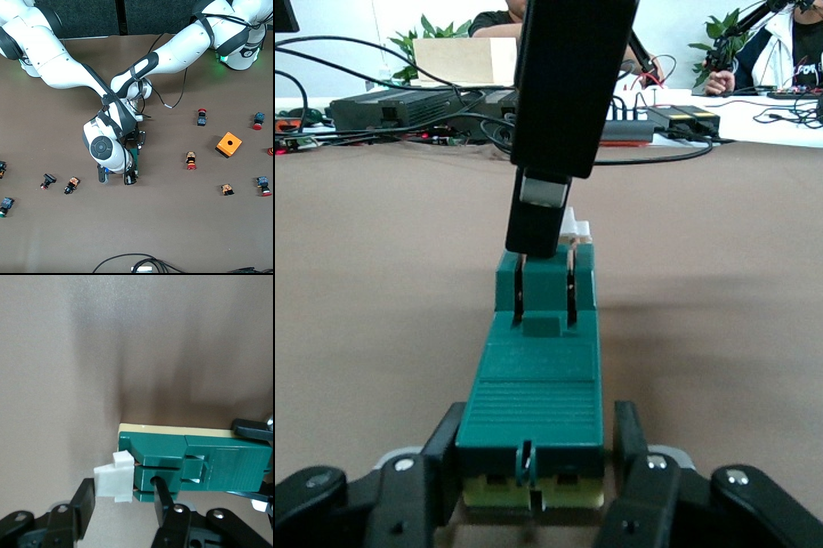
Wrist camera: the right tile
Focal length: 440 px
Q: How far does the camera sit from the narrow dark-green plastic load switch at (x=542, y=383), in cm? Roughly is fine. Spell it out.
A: Fifteen centimetres
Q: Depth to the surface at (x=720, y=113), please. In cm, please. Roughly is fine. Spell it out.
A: Eighty-seven centimetres
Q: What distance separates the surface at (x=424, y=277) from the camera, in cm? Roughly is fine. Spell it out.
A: Twenty-nine centimetres
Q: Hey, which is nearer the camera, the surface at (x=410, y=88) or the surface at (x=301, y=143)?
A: The surface at (x=301, y=143)
